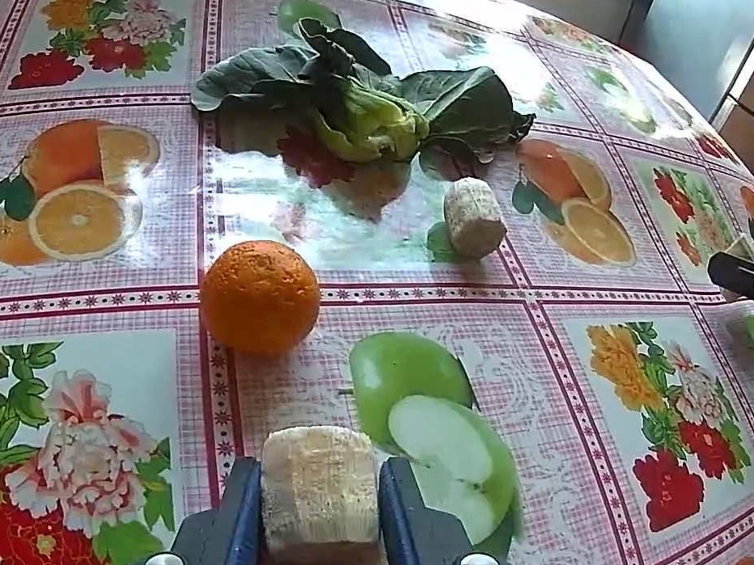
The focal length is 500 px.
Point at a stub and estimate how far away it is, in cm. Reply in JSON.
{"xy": [319, 495], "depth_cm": 10.7}
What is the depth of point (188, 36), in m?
0.233
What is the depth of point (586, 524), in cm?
13.6
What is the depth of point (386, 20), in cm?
27.9
